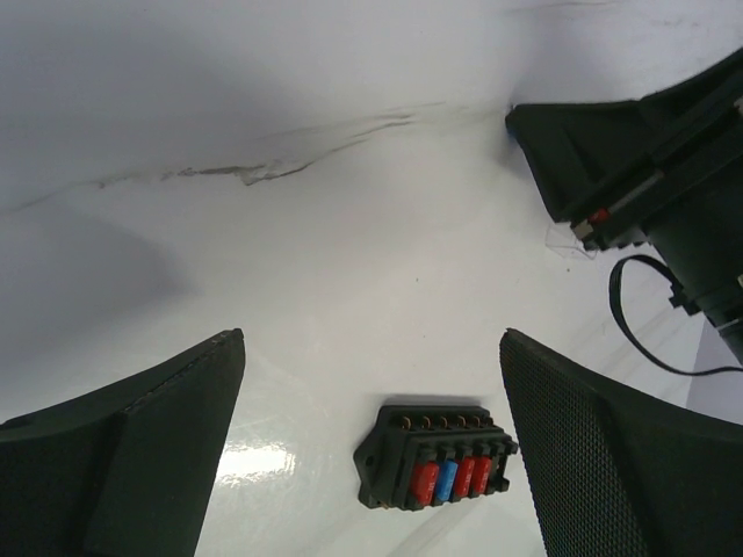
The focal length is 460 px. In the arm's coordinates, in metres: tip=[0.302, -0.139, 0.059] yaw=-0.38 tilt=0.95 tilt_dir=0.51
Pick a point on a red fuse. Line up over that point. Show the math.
Red fuse: pixel (483, 463)
Going straight down, the gripper lands at: (272, 305)
Offset right in the picture ≈ 0.102 m
Offset up in the picture ≈ -0.098 m
Picture right, in the arm's axes = (cos(yaw), sin(yaw)) = (cos(-0.38), sin(-0.38)) = (0.929, -0.371)
Picture up, in the arm's axes = (-sin(yaw), cos(yaw)) = (0.371, 0.929)
Move = offset right × picture right + offset up × picture up = 0.102 × (0.929, -0.371) + (-0.098) × (0.371, 0.929) = (0.058, -0.129) m
Goal = tip + move = (0.302, -0.139) + (0.058, -0.129) = (0.360, -0.268) m
Length of the move = √(0.058² + (-0.129)²) = 0.141 m
Already lined up (within 0.02 m)? 0.141 ≥ 0.02, so no
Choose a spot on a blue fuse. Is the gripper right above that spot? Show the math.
Blue fuse: pixel (447, 470)
Going straight down, the gripper lands at: (272, 305)
Offset right in the picture ≈ 0.071 m
Offset up in the picture ≈ -0.090 m
Picture right, in the arm's axes = (cos(yaw), sin(yaw)) = (cos(-0.38), sin(-0.38)) = (0.929, -0.371)
Picture up, in the arm's axes = (-sin(yaw), cos(yaw)) = (0.371, 0.929)
Move = offset right × picture right + offset up × picture up = 0.071 × (0.929, -0.371) + (-0.090) × (0.371, 0.929) = (0.033, -0.110) m
Goal = tip + move = (0.302, -0.139) + (0.033, -0.110) = (0.335, -0.249) m
Length of the move = √(0.033² + (-0.110)²) = 0.115 m
Lined up (within 0.02 m)? 0.115 ≥ 0.02, so no
